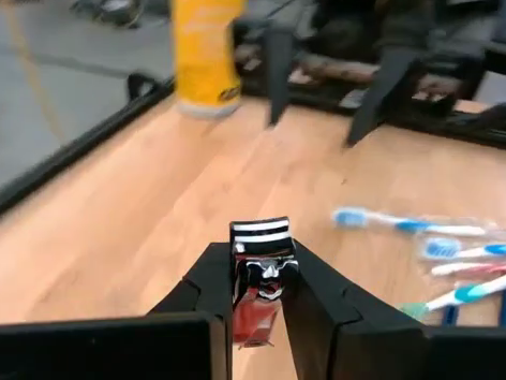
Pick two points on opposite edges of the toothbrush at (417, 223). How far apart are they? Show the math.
True size ≈ 16.9 cm
Edges: (332, 215), (486, 230)
Size in the image = √((486 − 332)² + (230 − 215)²) = 155 px
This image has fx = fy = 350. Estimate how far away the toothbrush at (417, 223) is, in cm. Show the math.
Distance from the camera = focal length × true size ÷ size in the image = 350 × 16.9 ÷ 155 = 38.2 cm
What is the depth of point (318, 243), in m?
0.363
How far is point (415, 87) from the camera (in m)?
0.242
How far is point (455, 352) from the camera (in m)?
0.036
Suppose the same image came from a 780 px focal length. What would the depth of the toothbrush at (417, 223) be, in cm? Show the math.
Distance from the camera = focal length × true size ÷ size in the image = 780 × 16.9 ÷ 155 = 85.0 cm
